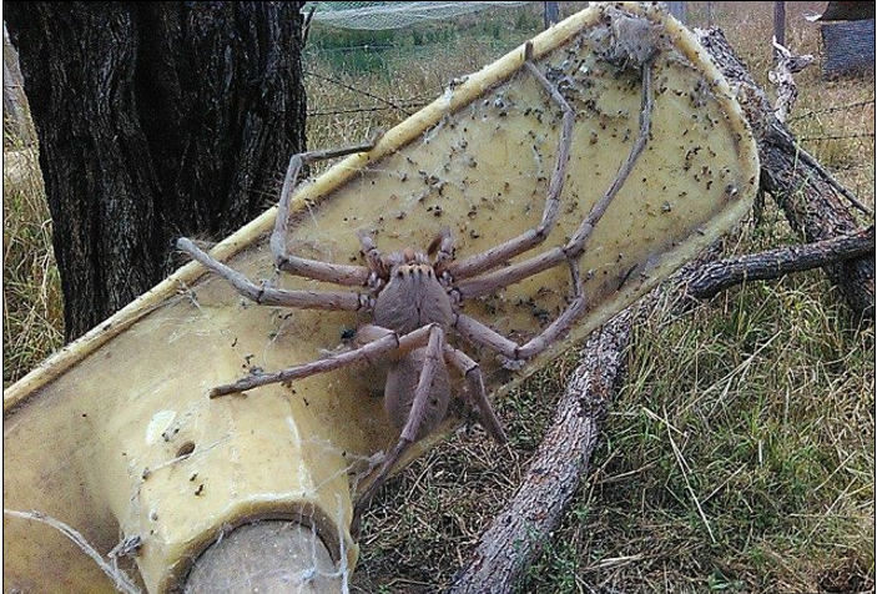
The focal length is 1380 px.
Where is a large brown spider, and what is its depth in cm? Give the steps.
Location: (428, 298)
Edge pixels: (211, 396), (645, 141)
Apparent size = √((645 - 211)² + (396 - 141)²) = 503 px
True size ≈ 14.5 cm
Depth = focal length × true size / apparent size = 1380 × 14.5 / 503 = 39.8 cm
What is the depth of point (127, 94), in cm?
40.6
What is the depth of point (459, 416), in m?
0.414
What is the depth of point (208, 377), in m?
0.382
